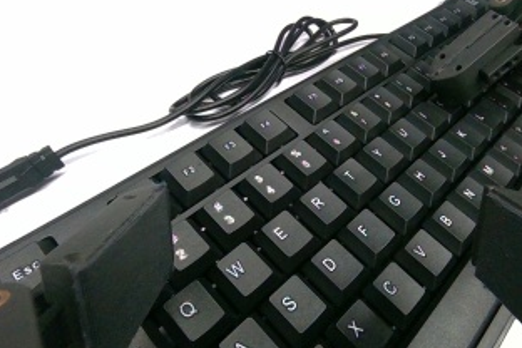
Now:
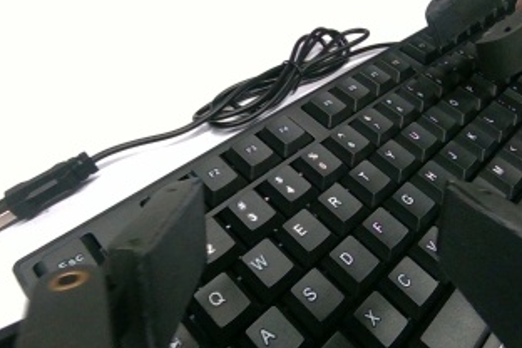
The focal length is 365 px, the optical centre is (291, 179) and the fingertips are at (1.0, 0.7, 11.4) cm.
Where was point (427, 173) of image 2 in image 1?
[415, 172]
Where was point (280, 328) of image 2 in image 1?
[256, 341]
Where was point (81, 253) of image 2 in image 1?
[38, 260]
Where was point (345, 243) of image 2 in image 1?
[328, 247]
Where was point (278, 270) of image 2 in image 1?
[256, 277]
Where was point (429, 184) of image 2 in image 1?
[417, 184]
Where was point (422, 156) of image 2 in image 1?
[410, 154]
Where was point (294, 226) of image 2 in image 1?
[273, 229]
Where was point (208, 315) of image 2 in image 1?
[178, 327]
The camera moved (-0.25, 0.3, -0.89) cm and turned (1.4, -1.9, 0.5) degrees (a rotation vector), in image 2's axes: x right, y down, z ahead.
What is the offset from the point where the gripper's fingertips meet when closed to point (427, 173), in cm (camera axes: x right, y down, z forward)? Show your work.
Match in image 1: (415, 172)
Lens distortion: small
Corrected for the turn = (415, 172) rotated by (-1.4, 1.9, -0.5) degrees = (429, 180)
Parallax in y = 180 − 173 = 7 px, too small to triangulate
Depth by eye ≈ 15.6 cm
Right of the camera = (x − centre x) × depth / focal length = (427 − 291) × 15.6 / 365 = 5.8 cm
Down from the camera = (y − centre y) × depth / focal length = (173 − 179) × 15.6 / 365 = -0.3 cm
Offset = (right, down, depth) − fingertips = (5.8, -0.3, 15.6) − (1.0, 0.7, 11.4) = (4.8, -1.0, 4.2) cm
If I closed now, would that point be between the fingertips? no
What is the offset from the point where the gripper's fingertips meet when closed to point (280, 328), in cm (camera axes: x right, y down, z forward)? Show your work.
Match in image 1: (256, 341)
Lens distortion: small
Corrected for the turn = (256, 341) rotated by (-1.4, 1.9, -0.5) degrees = (269, 352)
Parallax in y = 352 − 328 = 24 px
Pixels from centre = 352 − 179 = 173 px
Depth = (focal length × move down − pixels from centre × move ahead) / parallax = (365 × 0.3 − 173 × (-0.89)) / 24 = (109.5 − (-153.97)) / 24 = 263.47 / 24 = 11.0 cm
Right of the camera = (x − centre x) × depth / focal length = (280 − 291) × 11.0 / 365 = -0.3 cm
Down from the camera = (y − centre y) × depth / focal length = (328 − 179) × 11.0 / 365 = 4.5 cm
Offset = (right, down, depth) − fingertips = (-0.3, 4.5, 11.0) − (1.0, 0.7, 11.4) = (-1.3, 3.8, -0.4) cm
If I closed now, would that point be between the fingertips? no
